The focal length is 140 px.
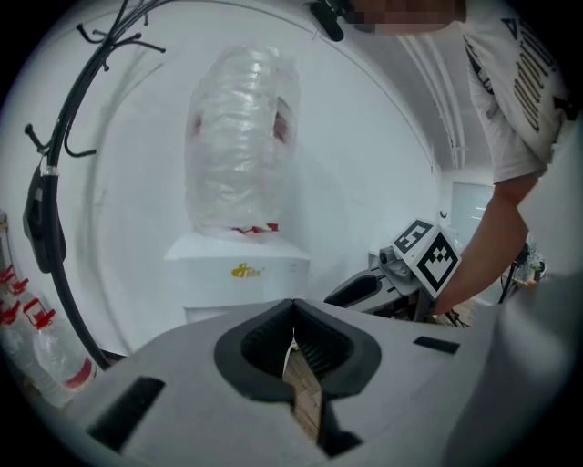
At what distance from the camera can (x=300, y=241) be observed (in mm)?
645

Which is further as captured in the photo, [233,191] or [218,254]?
[233,191]

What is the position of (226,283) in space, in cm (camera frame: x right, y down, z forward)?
(-12.0, 9.4, 22.9)

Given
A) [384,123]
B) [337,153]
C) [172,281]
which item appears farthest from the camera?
[384,123]

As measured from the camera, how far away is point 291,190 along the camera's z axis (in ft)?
1.883

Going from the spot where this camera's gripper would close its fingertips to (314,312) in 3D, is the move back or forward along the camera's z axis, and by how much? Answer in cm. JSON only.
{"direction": "back", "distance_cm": 2.6}

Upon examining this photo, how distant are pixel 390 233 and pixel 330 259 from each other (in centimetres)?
70.2

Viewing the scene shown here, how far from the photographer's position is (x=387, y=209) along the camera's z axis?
0.946 meters

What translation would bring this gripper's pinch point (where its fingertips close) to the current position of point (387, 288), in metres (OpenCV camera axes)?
(0.124, 0.025, 0.050)

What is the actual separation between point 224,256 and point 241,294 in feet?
0.275

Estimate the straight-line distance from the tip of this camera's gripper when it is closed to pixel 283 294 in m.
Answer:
0.206

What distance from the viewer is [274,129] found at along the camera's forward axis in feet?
0.821

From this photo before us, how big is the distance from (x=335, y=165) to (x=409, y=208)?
1.117 m

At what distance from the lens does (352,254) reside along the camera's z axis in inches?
33.25

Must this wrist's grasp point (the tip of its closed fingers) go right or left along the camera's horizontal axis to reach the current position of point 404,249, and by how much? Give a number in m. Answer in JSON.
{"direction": "right", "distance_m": 0.144}

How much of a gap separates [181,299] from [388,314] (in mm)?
335

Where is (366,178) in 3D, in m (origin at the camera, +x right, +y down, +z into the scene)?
(0.469, -0.338, 0.772)

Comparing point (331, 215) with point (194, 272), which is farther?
point (331, 215)

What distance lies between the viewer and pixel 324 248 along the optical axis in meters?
0.725

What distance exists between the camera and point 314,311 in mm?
85

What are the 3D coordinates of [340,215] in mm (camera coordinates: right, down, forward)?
(264, -89, 728)

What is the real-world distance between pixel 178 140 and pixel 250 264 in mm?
503

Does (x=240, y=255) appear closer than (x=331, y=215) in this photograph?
Yes

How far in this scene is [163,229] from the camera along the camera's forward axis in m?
0.379

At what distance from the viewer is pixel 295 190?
58.2cm

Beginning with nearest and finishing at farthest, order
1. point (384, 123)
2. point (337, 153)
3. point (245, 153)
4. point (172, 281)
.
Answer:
1. point (172, 281)
2. point (245, 153)
3. point (337, 153)
4. point (384, 123)

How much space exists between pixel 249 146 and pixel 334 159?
1.782 ft
